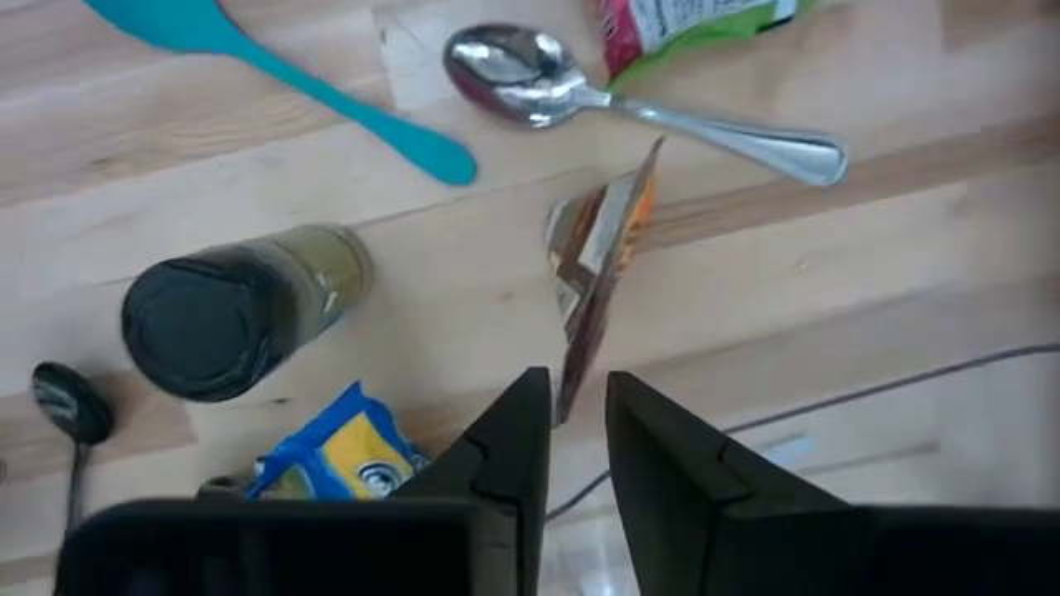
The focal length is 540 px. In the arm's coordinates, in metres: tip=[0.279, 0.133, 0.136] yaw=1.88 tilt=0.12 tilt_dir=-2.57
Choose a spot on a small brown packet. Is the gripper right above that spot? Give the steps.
Small brown packet: at (598, 221)
Spot straight below the gripper: (568, 290)
Error right in the image ≈ 0.011 m
Error up in the image ≈ 0.025 m
Image right, in the arm's axes = (cos(yaw), sin(yaw)) = (cos(1.88), sin(1.88)) = (-0.304, 0.953)
Image up, in the arm's axes = (-sin(yaw), cos(yaw)) = (-0.953, -0.304)
Move = error right × image right + error up × image up = 0.011 × (-0.304, 0.953) + 0.025 × (-0.953, -0.304) = (-0.027, 0.003) m
Goal = tip + move = (0.279, 0.133) + (-0.027, 0.003) = (0.252, 0.136) m
Distance to move = √((-0.027)² + 0.003²) = 0.027 m
Lined up (within 0.02 m)? 0.027 ≥ 0.02, so no
